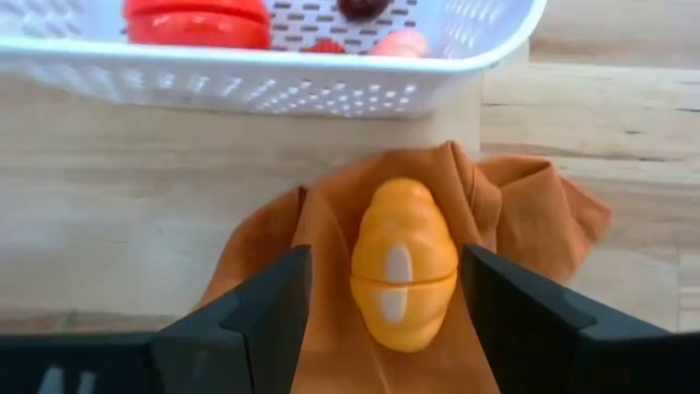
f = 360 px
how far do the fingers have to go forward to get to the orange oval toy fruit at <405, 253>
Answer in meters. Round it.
0.02

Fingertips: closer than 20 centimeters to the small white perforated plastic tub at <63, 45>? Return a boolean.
True

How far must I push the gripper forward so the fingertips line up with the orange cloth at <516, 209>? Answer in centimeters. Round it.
5

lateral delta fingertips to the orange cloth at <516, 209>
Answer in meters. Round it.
right by 0.06

